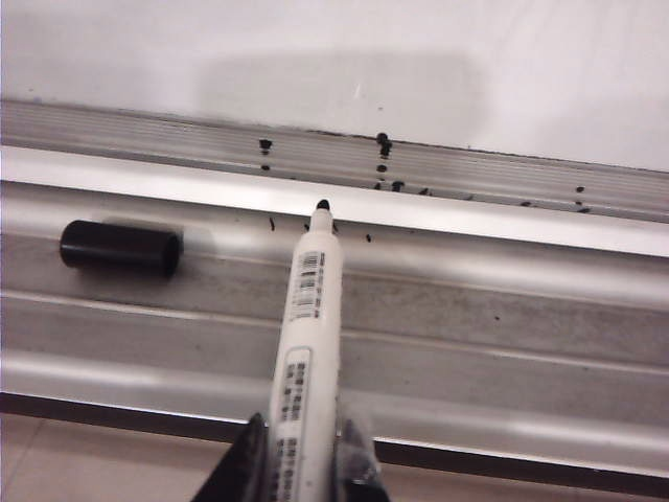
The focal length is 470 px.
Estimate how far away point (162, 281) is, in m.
0.153
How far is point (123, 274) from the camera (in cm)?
15.4
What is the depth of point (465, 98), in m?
0.140
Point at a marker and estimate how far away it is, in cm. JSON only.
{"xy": [303, 402], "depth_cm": 10.0}
